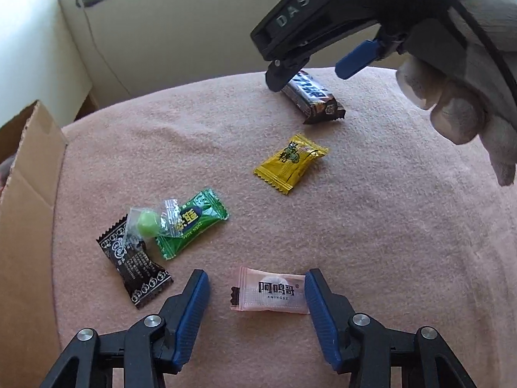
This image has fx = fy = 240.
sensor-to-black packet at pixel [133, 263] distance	12 centimetres
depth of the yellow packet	15 centimetres
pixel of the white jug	Not in the image
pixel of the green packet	[194, 223]
